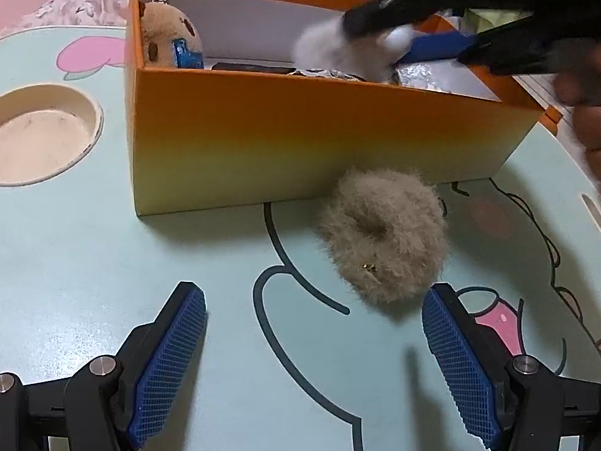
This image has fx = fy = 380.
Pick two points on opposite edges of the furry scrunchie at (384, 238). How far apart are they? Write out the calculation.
Real size: about 5.7 cm
Edges: (371, 170), (398, 305)
Size in pixels = sqrt((398 - 371)^2 + (305 - 170)^2) = 138 px
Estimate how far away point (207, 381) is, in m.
0.104
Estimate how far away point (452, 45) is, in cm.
20.4
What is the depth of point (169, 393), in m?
0.082
